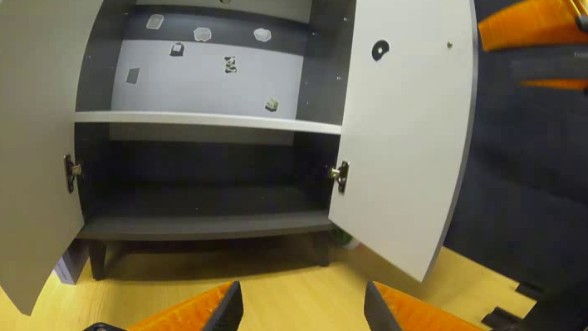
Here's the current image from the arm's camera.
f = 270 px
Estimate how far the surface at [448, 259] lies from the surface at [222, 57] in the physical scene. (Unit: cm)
83cm
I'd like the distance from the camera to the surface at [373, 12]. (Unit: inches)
15in
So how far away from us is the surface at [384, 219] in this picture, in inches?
14in
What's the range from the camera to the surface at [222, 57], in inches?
24in
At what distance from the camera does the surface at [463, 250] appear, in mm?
1176mm
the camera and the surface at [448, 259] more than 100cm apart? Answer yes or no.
No
